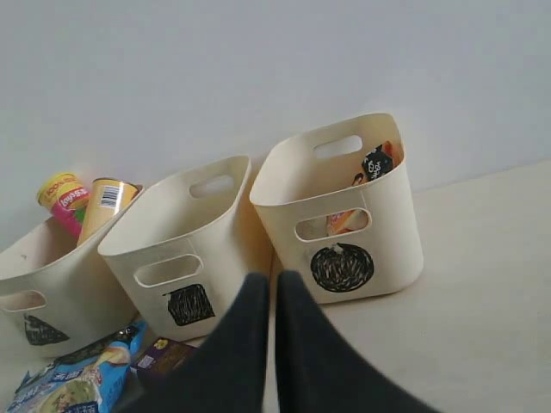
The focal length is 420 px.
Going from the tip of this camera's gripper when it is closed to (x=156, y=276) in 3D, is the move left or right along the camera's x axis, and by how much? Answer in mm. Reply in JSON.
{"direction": "left", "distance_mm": 140}

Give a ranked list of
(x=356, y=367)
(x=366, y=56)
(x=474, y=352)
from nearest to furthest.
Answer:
(x=356, y=367) → (x=474, y=352) → (x=366, y=56)

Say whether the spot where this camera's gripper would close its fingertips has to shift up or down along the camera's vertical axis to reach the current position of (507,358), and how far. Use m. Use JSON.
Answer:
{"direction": "down", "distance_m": 0.112}

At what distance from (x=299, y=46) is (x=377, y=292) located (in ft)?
1.12

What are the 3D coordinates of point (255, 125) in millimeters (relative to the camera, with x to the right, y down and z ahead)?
(-27, -97, 649)

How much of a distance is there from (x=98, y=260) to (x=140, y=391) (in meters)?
0.17

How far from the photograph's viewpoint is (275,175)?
1.964 ft

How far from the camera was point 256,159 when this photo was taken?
0.68 meters

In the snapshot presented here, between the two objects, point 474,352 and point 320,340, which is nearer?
point 320,340

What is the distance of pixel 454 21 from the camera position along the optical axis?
1.811 feet

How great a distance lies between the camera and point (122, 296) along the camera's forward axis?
58.3 centimetres

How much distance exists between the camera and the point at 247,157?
64.3cm

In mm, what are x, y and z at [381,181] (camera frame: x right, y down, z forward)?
(106, -6, 413)

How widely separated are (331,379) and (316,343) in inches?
0.47

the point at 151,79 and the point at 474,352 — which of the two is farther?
the point at 151,79

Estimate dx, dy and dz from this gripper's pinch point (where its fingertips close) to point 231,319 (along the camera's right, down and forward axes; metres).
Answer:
(-0.008, -0.004, -0.031)

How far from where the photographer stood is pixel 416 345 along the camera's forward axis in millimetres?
409

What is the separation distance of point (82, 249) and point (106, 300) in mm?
79

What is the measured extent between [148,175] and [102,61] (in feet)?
0.62

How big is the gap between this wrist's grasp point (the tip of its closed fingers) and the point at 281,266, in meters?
0.48

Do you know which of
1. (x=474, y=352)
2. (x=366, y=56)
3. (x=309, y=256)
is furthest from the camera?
(x=366, y=56)

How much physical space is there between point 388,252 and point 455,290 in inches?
3.21

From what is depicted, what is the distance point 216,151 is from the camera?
0.68 meters

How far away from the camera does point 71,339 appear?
1.836ft

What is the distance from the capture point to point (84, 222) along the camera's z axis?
2.050 ft

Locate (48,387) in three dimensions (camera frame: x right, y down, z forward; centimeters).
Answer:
(-24.1, 21.4, 46.0)

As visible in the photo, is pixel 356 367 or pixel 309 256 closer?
pixel 356 367
